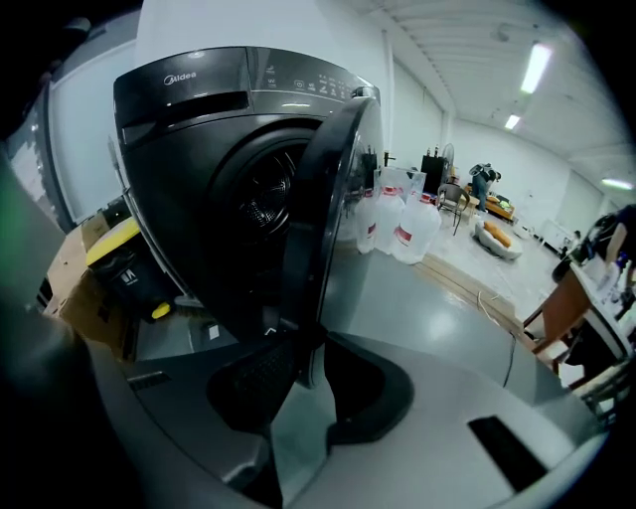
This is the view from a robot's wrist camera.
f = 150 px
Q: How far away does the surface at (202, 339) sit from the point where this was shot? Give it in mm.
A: 534 mm
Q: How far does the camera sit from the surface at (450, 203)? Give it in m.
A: 1.851 m
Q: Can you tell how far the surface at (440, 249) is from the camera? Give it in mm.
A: 1469 mm
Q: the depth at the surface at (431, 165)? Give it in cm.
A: 190.2 cm
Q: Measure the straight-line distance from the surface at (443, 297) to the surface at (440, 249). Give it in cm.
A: 103.7 cm
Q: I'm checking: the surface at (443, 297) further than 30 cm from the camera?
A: Yes
